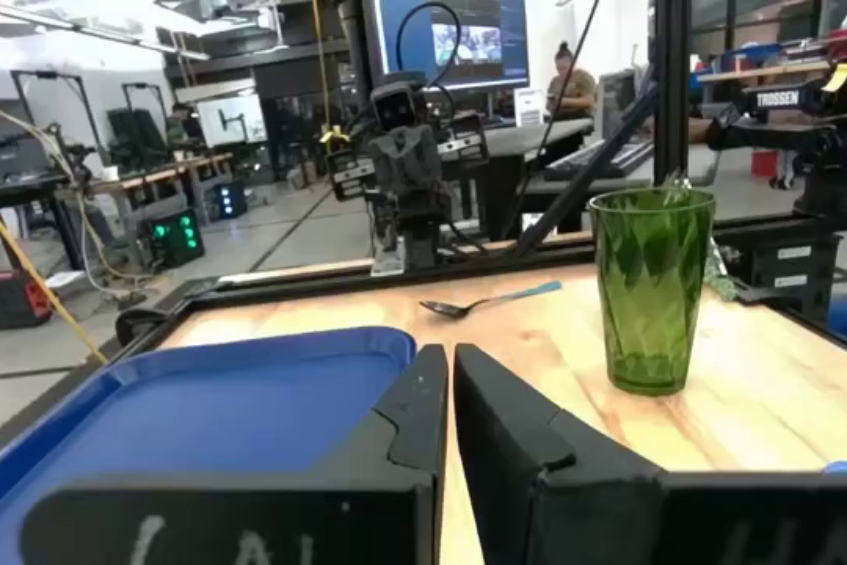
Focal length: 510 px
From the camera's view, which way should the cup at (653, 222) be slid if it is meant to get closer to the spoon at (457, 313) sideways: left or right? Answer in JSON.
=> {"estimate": "left"}
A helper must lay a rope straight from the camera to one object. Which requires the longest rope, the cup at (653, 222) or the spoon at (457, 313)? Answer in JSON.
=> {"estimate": "the spoon"}
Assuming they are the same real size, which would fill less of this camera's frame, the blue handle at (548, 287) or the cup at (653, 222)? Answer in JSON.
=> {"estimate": "the blue handle"}
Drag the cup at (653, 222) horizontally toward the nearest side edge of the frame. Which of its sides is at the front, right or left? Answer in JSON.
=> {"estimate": "right"}
